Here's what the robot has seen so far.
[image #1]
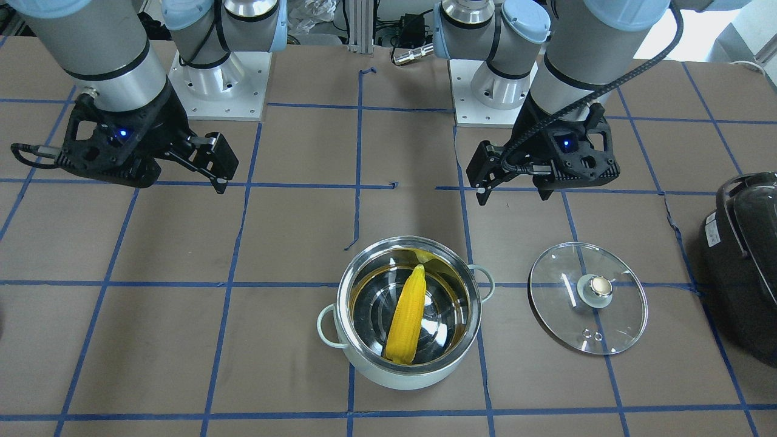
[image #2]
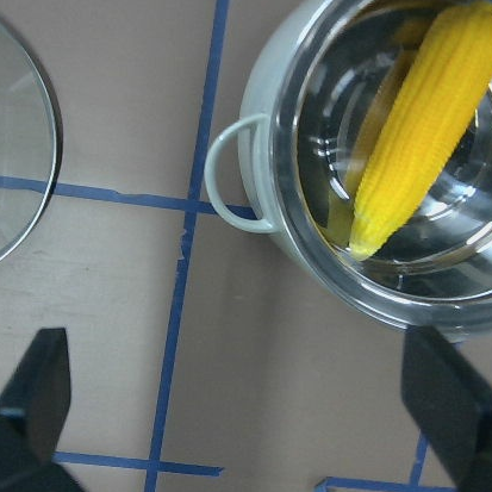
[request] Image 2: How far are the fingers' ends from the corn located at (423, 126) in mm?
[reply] Approximately 264 mm
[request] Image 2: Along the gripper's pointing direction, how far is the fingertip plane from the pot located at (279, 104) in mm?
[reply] Approximately 166 mm
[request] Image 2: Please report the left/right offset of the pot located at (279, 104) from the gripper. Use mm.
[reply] 32 mm right
